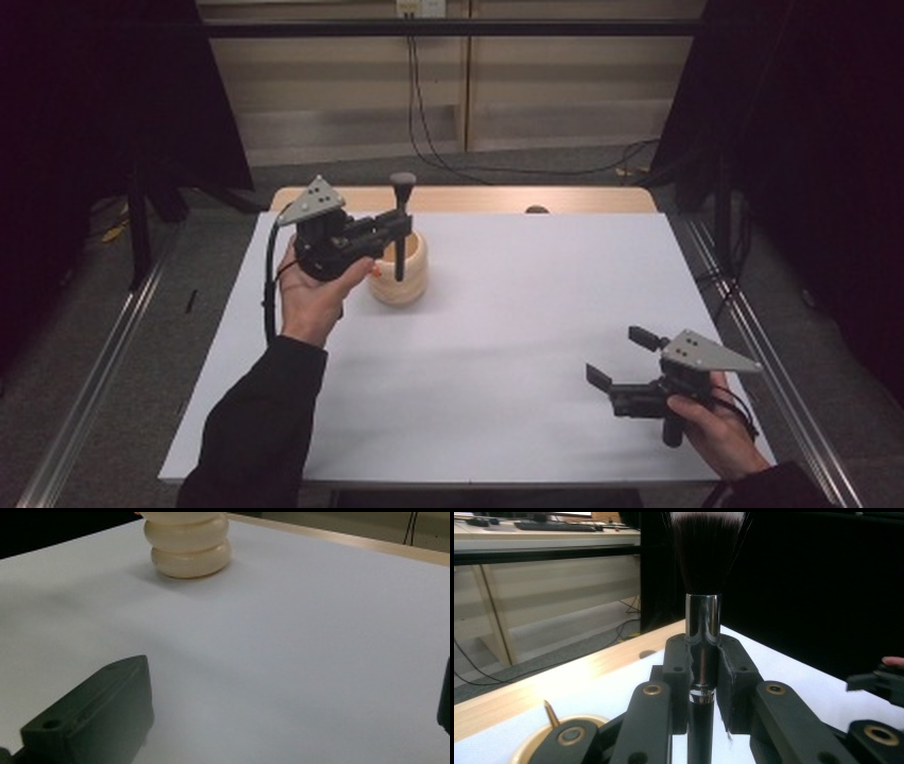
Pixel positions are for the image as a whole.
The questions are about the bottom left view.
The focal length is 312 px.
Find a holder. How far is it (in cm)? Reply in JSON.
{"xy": [185, 531], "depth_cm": 34.5}
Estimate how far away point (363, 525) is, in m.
1.46
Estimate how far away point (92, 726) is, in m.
0.06
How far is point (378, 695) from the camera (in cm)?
21.8
